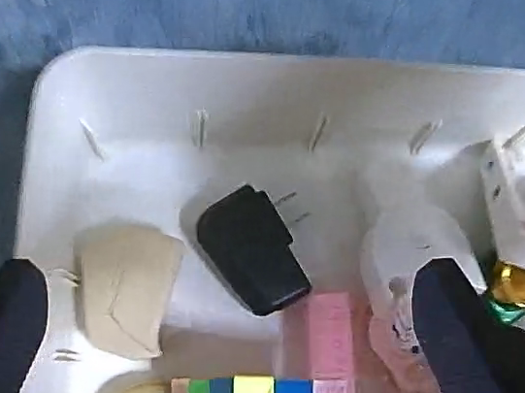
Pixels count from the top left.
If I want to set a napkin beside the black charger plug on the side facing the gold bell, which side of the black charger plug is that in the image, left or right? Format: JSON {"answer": "right"}
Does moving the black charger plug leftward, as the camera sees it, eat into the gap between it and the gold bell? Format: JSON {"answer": "no"}
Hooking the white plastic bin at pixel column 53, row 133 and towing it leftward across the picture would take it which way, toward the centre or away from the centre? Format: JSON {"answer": "away from the centre"}
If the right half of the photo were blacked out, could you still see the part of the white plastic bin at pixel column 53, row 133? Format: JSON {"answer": "yes"}
